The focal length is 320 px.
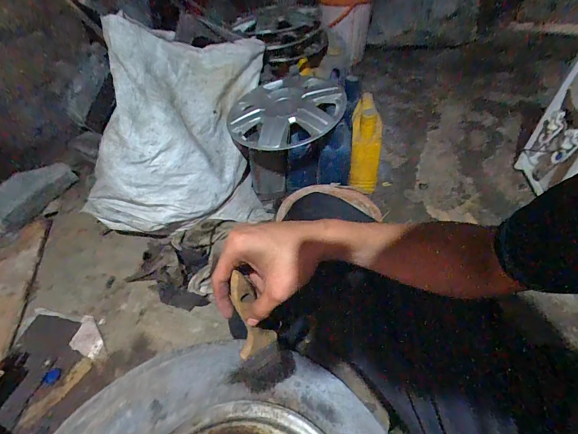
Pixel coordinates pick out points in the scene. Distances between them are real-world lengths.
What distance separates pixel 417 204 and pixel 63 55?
1.250m

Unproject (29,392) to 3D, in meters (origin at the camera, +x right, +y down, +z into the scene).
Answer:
(-0.573, 0.387, 0.703)

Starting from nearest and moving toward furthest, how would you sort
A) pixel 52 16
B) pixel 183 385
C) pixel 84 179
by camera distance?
pixel 183 385 → pixel 52 16 → pixel 84 179

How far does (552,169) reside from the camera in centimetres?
97.2

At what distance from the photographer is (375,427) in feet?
1.643

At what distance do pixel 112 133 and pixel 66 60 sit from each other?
0.466 m

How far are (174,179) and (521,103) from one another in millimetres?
1323

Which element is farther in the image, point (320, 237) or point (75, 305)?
point (75, 305)

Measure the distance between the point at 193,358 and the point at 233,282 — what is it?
24.5cm

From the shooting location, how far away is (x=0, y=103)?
43.41 inches

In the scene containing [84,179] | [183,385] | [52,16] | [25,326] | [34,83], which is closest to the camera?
[183,385]

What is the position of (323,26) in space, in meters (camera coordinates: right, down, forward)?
(0.124, -0.674, 1.130)

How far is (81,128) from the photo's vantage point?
1.212 metres

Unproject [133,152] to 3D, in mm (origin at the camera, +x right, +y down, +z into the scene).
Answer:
(-407, -170, 838)

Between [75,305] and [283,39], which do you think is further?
[283,39]

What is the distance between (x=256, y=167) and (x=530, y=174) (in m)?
0.916

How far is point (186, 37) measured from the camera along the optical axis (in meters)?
1.100

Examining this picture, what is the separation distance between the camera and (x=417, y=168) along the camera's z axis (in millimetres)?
1144

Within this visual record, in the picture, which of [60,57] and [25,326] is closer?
[25,326]

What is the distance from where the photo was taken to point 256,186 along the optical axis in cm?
106.2

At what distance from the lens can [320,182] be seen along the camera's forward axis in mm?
1111

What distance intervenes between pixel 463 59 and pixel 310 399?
3.746ft

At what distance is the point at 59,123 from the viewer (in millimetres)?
1188
